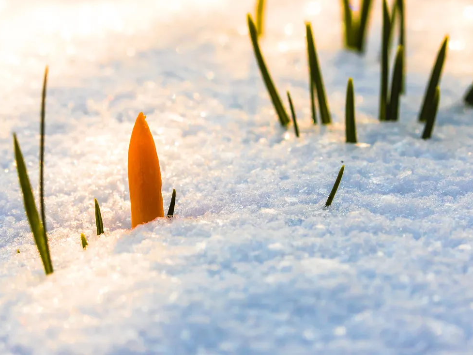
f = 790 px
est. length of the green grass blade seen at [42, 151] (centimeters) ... 4.8
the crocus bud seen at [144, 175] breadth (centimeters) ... 1.0
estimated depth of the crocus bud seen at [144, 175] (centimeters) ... 24.7
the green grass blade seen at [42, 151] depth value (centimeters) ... 22.8
